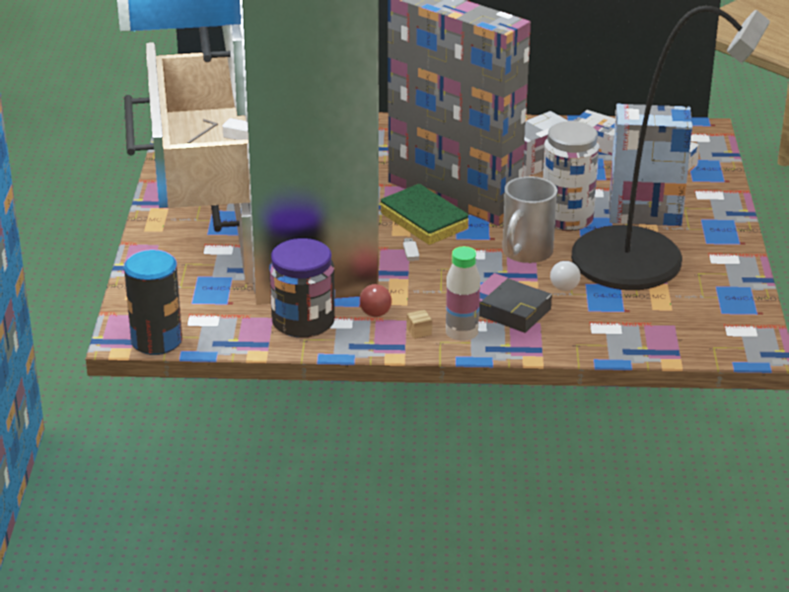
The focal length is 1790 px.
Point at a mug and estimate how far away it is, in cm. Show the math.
Pixel: (529, 219)
Opposite edges: (526, 263), (531, 177)
Span in the image = sqrt((531 - 526)**2 + (263 - 177)**2) = 86 px
True span ~ 11.9 cm
Distance from the camera = focal length * true span / span in the image = 1790 * 11.9 / 86 = 247.7 cm
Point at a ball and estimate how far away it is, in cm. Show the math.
Pixel: (375, 300)
Opposite edges: (359, 300), (391, 300)
Span in the image = 391 - 359 = 32 px
True span ~ 4.1 cm
Distance from the camera = focal length * true span / span in the image = 1790 * 4.1 / 32 = 229.3 cm
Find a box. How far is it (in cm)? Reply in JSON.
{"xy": [655, 165], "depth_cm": 249.3}
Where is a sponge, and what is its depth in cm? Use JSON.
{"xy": [424, 214], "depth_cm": 252.2}
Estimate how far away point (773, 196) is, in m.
3.92
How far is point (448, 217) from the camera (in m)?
2.52
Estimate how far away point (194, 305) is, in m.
2.37
